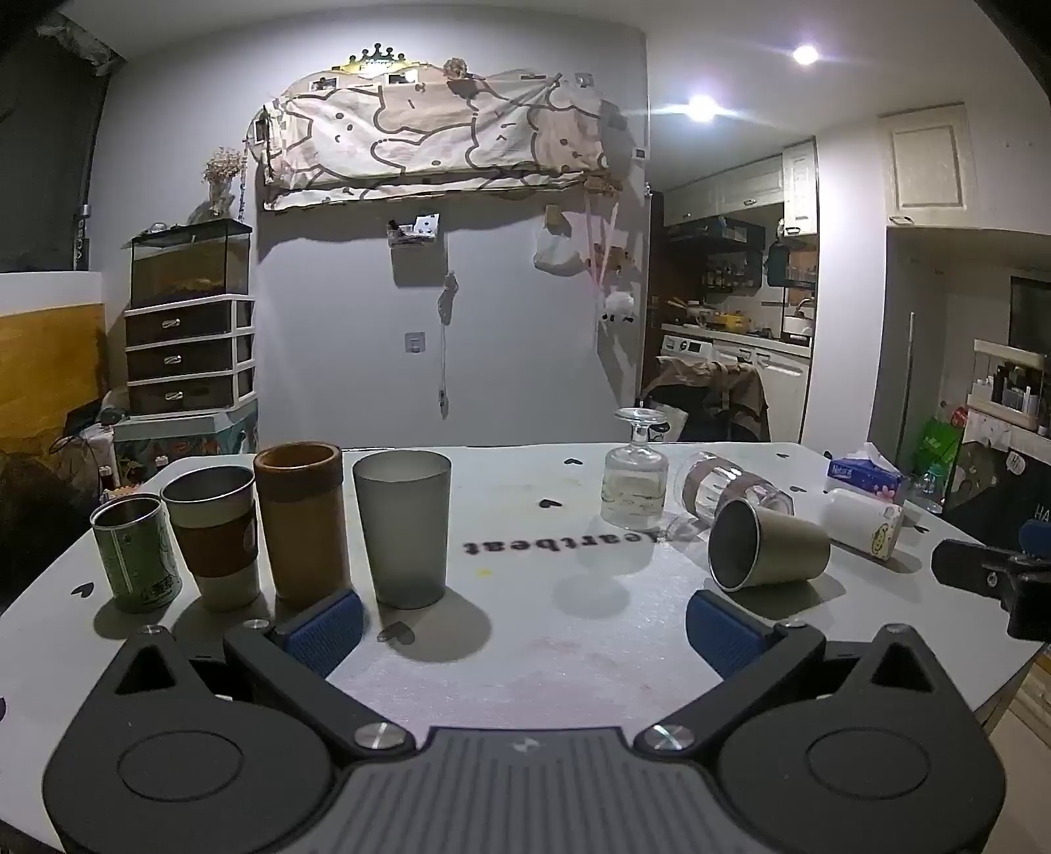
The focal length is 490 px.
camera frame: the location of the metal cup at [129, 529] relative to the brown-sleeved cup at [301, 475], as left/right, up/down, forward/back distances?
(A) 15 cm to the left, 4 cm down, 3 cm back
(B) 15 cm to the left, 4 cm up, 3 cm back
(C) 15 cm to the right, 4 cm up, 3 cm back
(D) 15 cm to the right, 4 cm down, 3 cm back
A
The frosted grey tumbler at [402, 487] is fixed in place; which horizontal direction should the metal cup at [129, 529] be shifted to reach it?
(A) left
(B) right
B
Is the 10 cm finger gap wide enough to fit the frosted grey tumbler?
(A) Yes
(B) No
A
